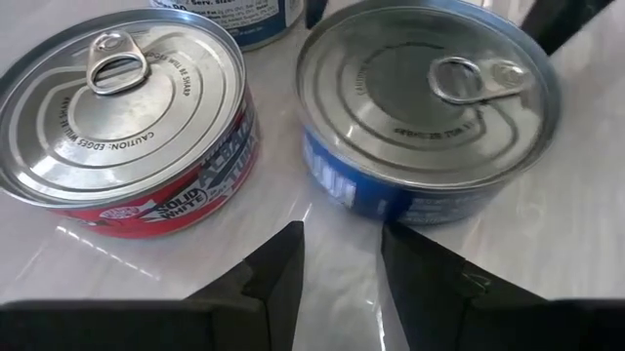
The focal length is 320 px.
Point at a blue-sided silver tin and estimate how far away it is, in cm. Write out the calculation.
Position in the image: (424, 107)
Edges: (305, 113), (560, 113)
Size in the image = 560 − 305 = 255 px
Actual size ≈ 7.4 cm
Depth = focal length × actual size ÷ size in the image = 320 × 7.4 ÷ 255 = 9.3 cm
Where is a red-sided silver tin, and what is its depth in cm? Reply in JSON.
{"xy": [128, 116], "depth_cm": 10.0}
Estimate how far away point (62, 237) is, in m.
0.115
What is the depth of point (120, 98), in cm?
10.3
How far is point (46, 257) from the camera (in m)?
0.112
